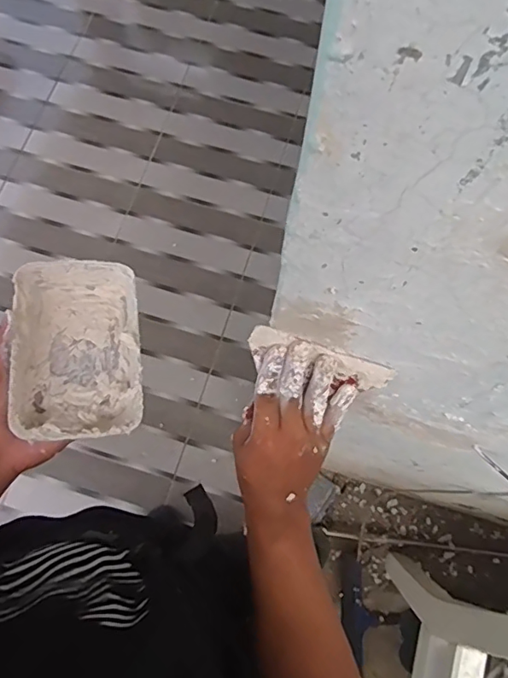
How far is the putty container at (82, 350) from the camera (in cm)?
49.0
